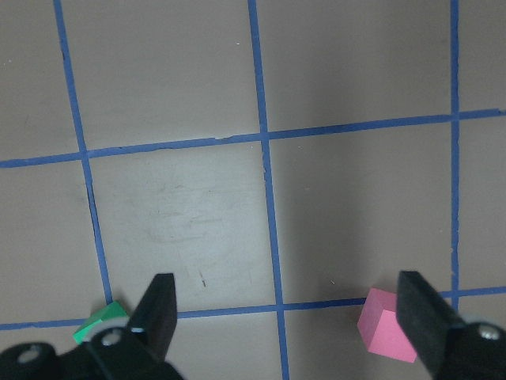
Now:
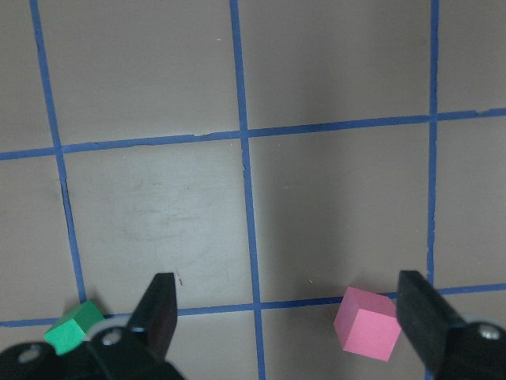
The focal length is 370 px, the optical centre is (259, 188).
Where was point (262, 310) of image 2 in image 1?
[285, 311]
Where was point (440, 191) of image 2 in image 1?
[464, 191]
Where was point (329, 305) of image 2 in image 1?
[352, 306]
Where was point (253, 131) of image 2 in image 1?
[273, 134]
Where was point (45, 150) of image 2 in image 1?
[71, 155]
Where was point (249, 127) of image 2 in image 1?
[269, 130]
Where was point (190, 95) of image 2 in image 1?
[211, 99]
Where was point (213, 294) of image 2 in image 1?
[236, 296]
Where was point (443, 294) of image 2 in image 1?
[467, 295]
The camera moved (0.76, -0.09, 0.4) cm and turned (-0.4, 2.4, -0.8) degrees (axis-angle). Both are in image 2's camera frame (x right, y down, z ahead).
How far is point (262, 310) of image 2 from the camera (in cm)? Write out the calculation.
Same point in image 1: (285, 311)
Lens distortion: small
With the camera's turn undone = (285, 311) rotated by (0.4, -2.4, 0.8) degrees = (268, 308)
Shift in x = 268 - 262 = 6 px, too small to triangulate
Depth by eye ≈ 51.3 cm
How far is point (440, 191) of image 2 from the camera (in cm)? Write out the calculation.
Same point in image 1: (464, 191)
Lens distortion: small
With the camera's turn undone = (464, 191) rotated by (0.4, -2.4, 0.8) degrees = (444, 191)
Shift in x = 444 - 440 = 4 px, too small to triangulate
Depth by eye ≈ 48.2 cm
